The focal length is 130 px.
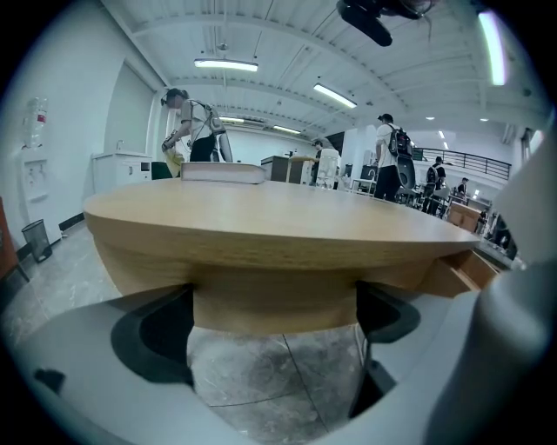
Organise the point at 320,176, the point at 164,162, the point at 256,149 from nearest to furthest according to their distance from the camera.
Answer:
the point at 320,176 < the point at 164,162 < the point at 256,149

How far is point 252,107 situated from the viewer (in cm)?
351.8

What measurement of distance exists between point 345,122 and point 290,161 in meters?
4.215

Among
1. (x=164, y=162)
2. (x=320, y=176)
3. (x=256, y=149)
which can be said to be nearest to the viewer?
(x=320, y=176)

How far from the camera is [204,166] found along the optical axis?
22.4 centimetres

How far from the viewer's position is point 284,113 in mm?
3812

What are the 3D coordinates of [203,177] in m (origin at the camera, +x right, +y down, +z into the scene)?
(-0.144, -0.087, 0.231)

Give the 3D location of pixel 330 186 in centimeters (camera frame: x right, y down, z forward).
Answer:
(19.2, -12.7, 44.4)

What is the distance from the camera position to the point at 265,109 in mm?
3675

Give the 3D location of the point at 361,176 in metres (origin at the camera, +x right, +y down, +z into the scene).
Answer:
(2.620, -1.420, 3.533)

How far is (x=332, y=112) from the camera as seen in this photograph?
9.769 feet

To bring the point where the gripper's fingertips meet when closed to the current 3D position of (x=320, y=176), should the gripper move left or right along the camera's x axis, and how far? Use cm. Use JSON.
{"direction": "right", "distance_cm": 15.0}

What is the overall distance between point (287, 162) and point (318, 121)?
3868 mm

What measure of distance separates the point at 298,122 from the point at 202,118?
178.60 inches

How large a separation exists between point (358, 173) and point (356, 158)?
0.468 m

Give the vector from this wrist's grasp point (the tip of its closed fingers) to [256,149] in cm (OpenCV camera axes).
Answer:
(-82.7, -297.3, 472.6)

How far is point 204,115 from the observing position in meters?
1.054

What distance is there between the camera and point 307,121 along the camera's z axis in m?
4.168

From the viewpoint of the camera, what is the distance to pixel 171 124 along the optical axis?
8.954ft

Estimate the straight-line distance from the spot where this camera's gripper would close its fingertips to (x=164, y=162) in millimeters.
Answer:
3110

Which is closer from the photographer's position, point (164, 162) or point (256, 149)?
point (164, 162)

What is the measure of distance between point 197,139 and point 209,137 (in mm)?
123

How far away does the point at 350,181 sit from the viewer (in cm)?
365.4

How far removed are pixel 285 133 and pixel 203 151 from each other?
4683 millimetres
